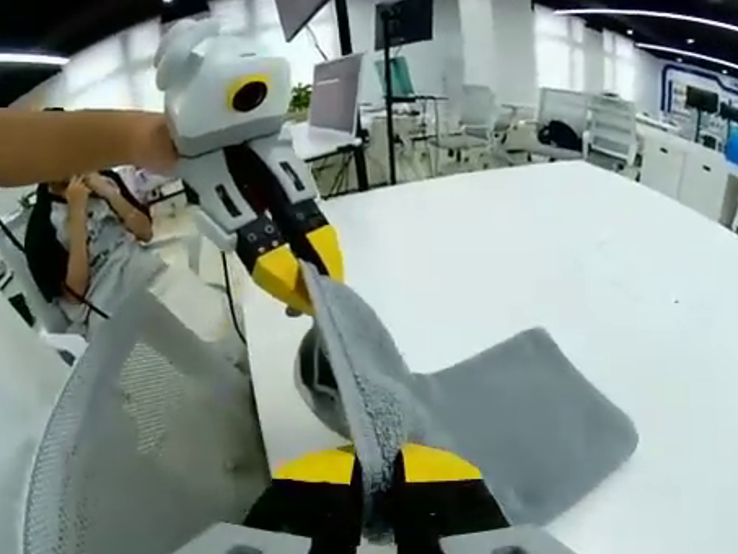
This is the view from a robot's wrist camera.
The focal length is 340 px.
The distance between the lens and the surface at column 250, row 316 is 47 cm.
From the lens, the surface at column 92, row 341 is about 21 cm away.
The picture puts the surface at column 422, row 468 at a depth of 9 cm.
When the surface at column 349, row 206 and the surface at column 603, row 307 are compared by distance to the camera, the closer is the surface at column 603, row 307.
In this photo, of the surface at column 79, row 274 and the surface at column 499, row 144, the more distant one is the surface at column 499, row 144.
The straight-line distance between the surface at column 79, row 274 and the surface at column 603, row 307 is 118 cm.
